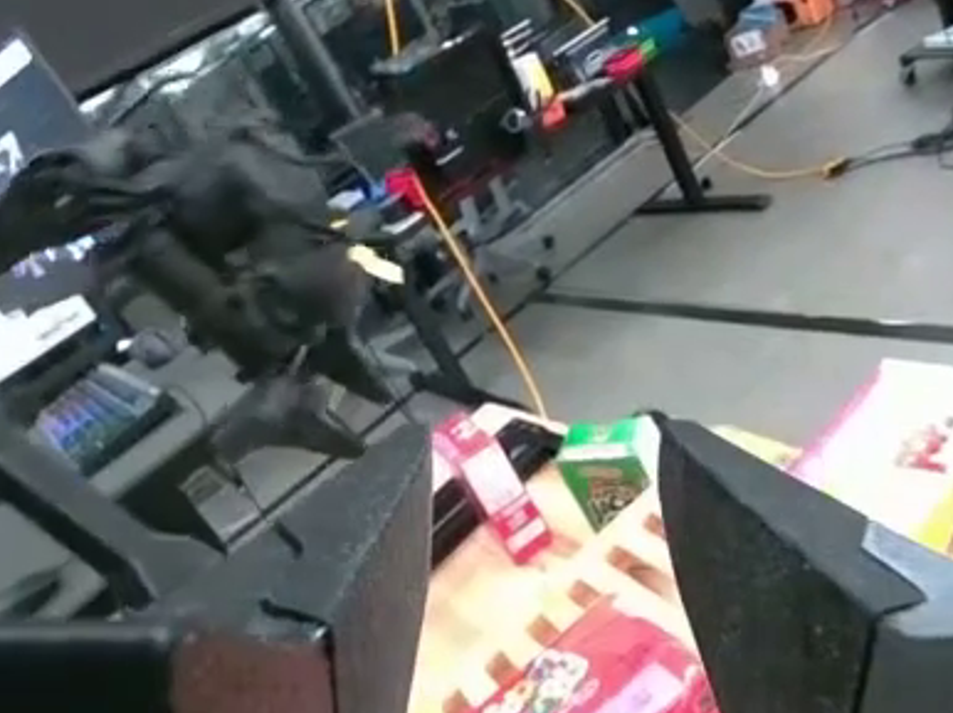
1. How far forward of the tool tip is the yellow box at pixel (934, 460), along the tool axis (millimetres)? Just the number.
83
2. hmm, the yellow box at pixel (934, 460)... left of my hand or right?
right
